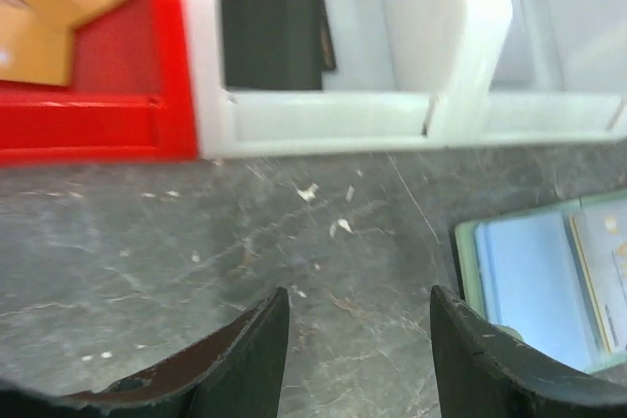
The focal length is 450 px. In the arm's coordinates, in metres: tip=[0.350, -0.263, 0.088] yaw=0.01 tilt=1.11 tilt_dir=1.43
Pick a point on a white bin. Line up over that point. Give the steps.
White bin: pixel (419, 92)
Going straight down, the gripper lands at: (313, 309)
Offset right in the picture ≈ 0.046 m
Offset up in the picture ≈ 0.109 m
Picture right, in the arm's axes = (cos(yaw), sin(yaw)) = (cos(0.01), sin(0.01)) = (1.000, 0.010)
Picture up, in the arm's axes = (-sin(yaw), cos(yaw)) = (-0.010, 1.000)
Move = offset right · picture right + offset up · picture up = 0.046 · (1.000, 0.010) + 0.109 · (-0.010, 1.000) = (0.045, 0.109) m
Goal = tip + move = (0.350, -0.263) + (0.045, 0.109) = (0.395, -0.154) m
Distance to move = √(0.045² + 0.109²) = 0.118 m
Lined up before moving (within 0.02 m)? 0.118 ≥ 0.02, so no
